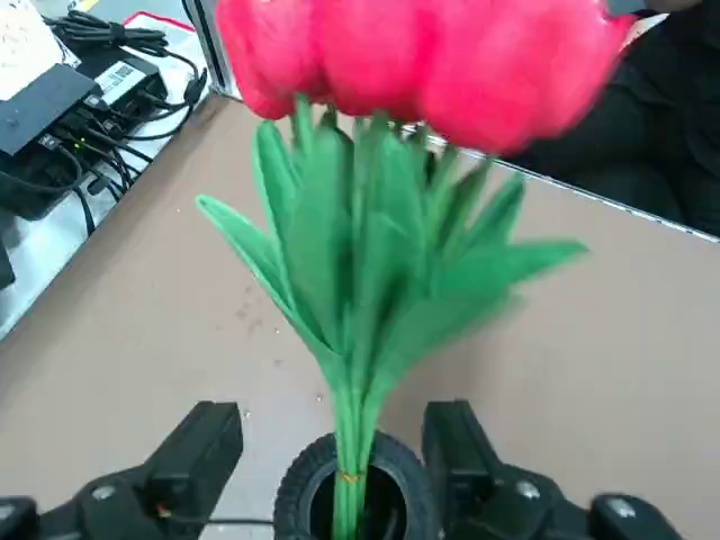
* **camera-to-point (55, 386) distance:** 44.6 centimeters
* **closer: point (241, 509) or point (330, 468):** point (330, 468)
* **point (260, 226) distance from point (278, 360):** 17.4 centimeters
